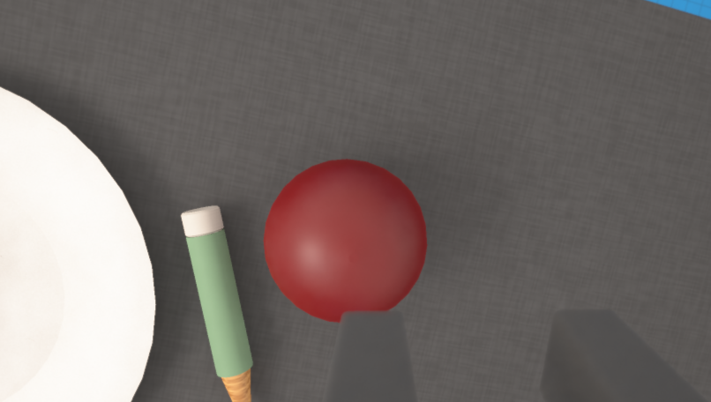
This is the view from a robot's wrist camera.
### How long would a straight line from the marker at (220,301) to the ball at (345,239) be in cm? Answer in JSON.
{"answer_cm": 8.9}

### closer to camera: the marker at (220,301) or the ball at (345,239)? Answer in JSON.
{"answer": "ball"}

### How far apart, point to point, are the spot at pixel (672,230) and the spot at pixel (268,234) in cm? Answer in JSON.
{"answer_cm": 23.2}

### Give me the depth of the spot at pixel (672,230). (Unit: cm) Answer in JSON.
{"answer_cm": 27.3}

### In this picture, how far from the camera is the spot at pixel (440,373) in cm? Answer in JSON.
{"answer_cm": 26.8}

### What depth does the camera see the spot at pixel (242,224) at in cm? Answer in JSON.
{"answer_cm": 24.8}

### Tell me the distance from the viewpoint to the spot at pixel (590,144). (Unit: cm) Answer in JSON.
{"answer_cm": 26.2}

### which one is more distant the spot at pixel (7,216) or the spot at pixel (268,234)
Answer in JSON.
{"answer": "spot at pixel (7,216)"}

